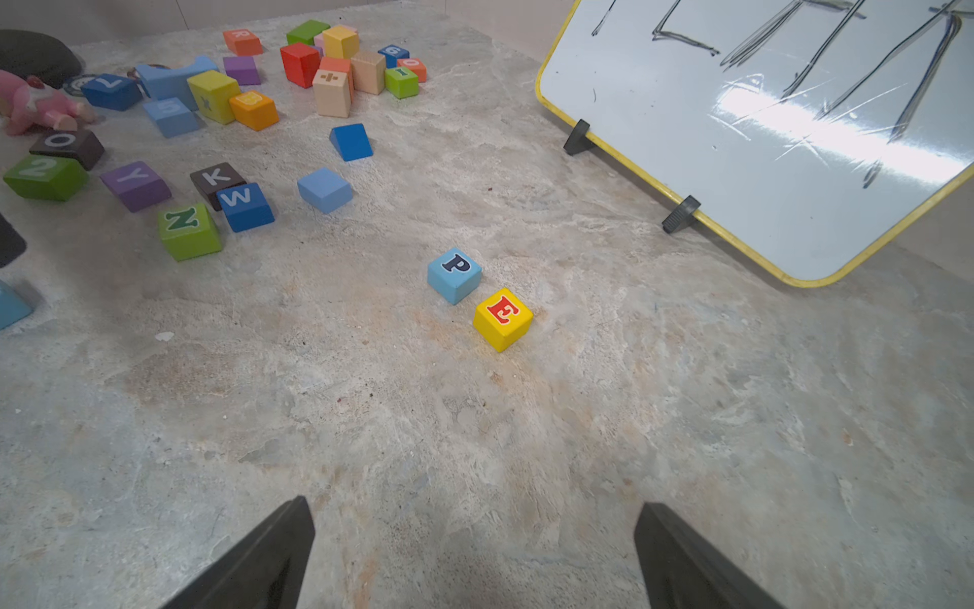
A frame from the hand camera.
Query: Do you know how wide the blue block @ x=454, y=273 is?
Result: about 3.4 centimetres
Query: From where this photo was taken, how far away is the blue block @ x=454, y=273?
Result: about 24.6 centimetres
